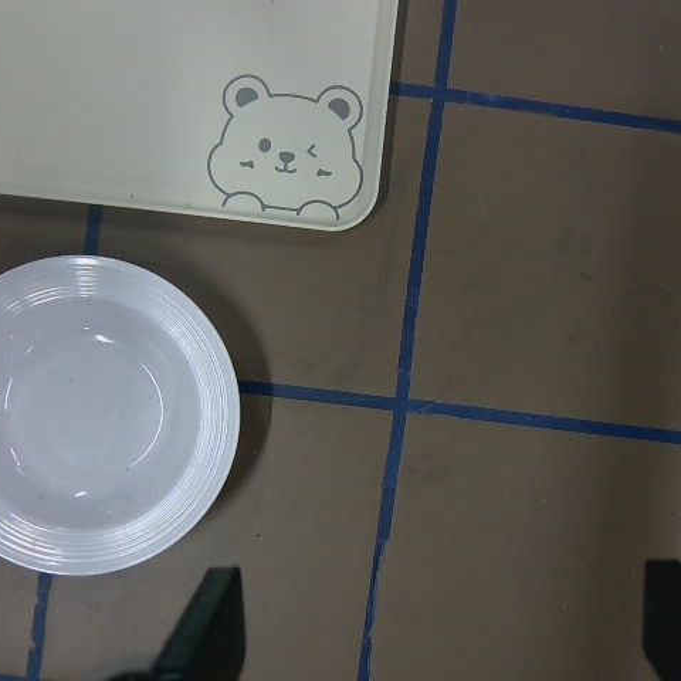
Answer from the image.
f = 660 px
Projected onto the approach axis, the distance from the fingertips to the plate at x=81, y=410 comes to 0.32 meters.
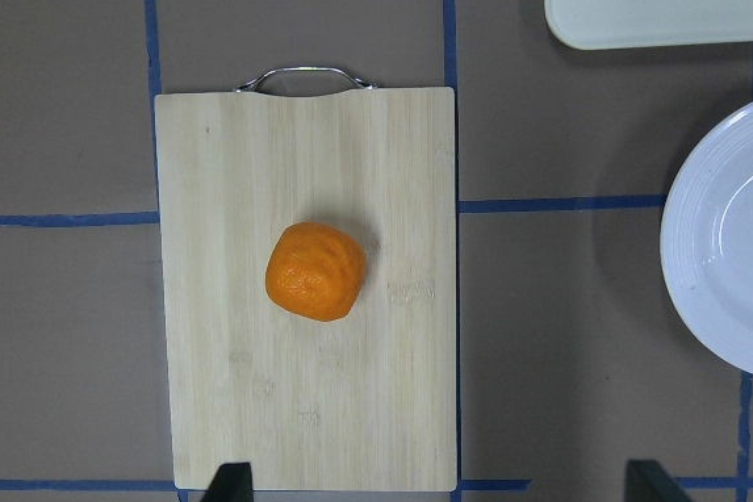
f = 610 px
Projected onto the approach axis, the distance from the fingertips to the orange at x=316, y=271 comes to 0.27 meters.
